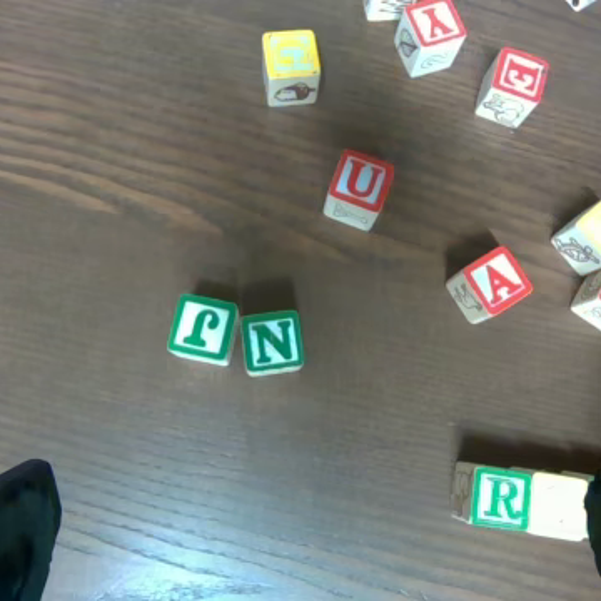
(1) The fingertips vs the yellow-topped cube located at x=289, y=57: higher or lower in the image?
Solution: lower
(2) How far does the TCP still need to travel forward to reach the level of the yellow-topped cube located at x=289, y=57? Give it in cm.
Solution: 26.5
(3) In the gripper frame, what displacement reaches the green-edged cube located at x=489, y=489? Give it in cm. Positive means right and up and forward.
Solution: 8.7, -13.1, 13.0
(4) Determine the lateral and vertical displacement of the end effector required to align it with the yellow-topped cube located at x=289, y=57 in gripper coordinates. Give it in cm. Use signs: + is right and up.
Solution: -1.5, 6.1
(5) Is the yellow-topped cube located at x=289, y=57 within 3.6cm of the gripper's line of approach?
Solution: no
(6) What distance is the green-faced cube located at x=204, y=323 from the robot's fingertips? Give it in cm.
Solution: 18.7
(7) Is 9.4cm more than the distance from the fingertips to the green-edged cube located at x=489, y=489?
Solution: no
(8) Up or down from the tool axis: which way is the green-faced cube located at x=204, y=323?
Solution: down
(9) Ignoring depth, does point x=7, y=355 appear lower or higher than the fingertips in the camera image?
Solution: higher
